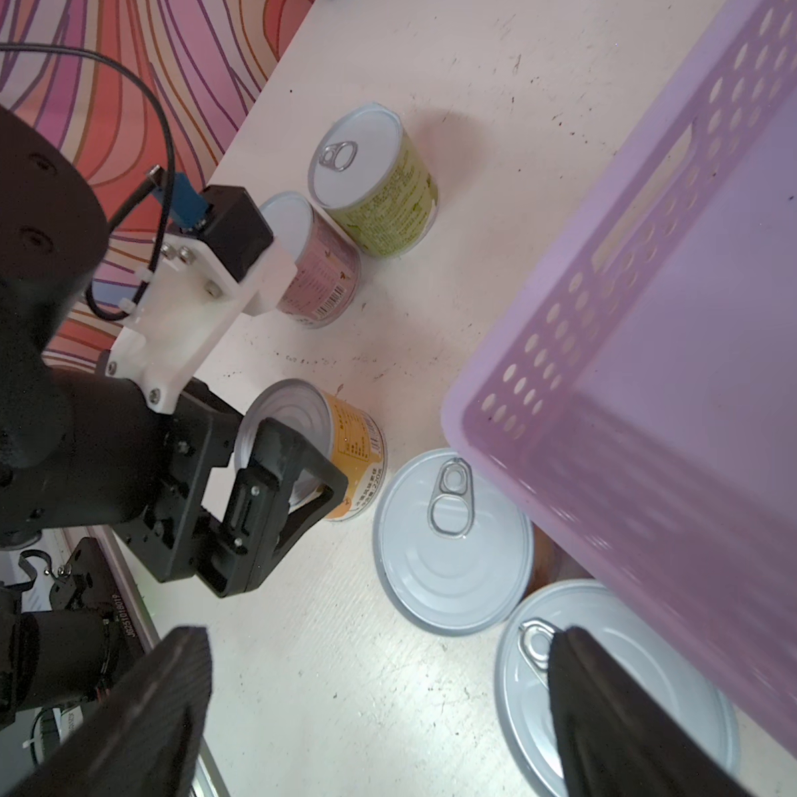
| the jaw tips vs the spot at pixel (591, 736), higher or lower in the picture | higher |
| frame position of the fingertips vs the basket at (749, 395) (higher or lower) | lower |
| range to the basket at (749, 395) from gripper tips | 21.3 centimeters |
